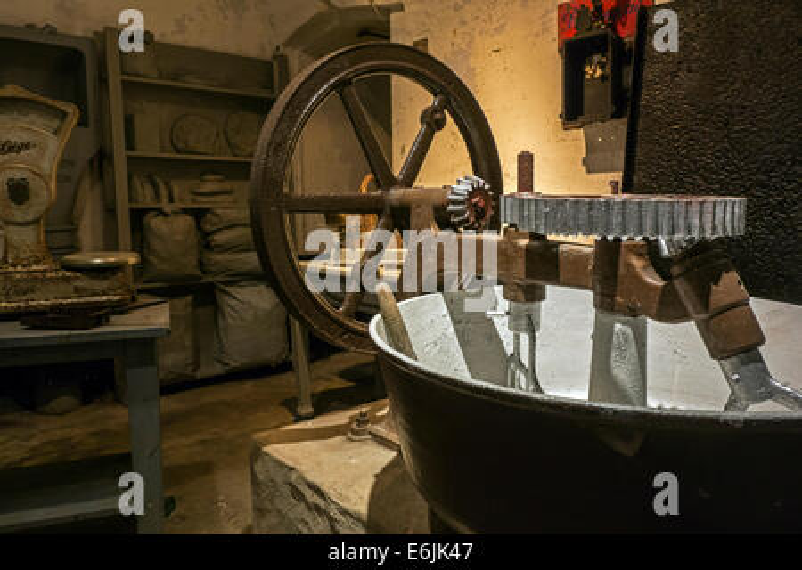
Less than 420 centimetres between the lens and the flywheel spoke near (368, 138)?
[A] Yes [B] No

A

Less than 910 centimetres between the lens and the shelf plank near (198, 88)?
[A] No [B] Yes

B

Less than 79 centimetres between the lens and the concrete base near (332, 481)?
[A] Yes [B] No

B

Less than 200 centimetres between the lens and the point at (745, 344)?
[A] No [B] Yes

B

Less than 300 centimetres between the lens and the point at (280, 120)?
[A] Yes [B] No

A

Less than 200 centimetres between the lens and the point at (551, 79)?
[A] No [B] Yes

A

